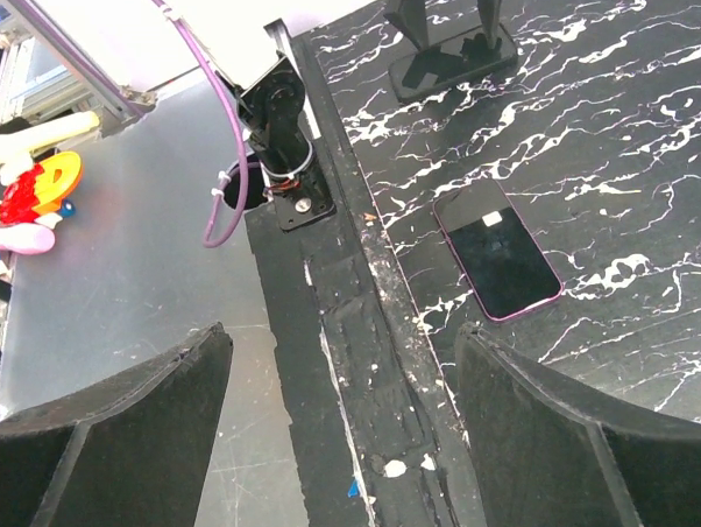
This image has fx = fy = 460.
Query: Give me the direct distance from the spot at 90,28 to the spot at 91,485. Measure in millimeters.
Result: 791 millimeters
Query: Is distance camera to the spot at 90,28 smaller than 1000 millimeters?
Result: Yep
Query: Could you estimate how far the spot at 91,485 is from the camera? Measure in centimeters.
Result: 6.6 centimeters
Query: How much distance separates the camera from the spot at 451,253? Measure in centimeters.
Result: 45.7 centimeters
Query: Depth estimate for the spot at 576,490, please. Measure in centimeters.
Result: 7.0 centimeters
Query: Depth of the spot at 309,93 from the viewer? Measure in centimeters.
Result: 64.3 centimeters
